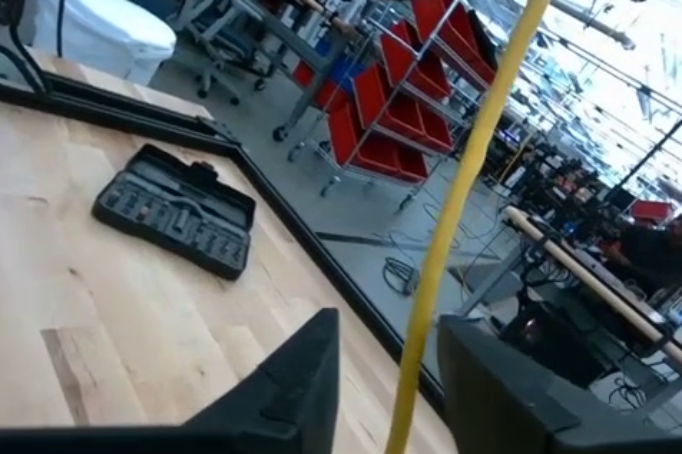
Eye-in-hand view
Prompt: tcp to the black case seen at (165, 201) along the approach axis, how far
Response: 38.8 centimetres

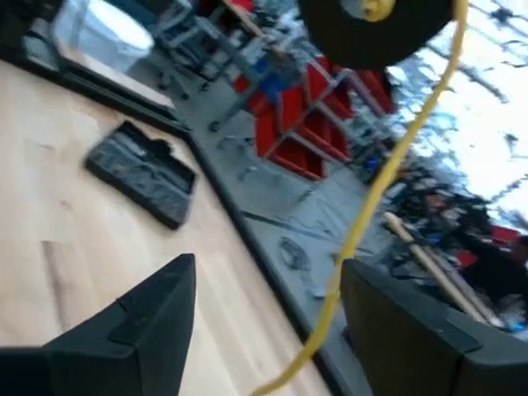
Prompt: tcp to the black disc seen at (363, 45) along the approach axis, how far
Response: 8.1 centimetres

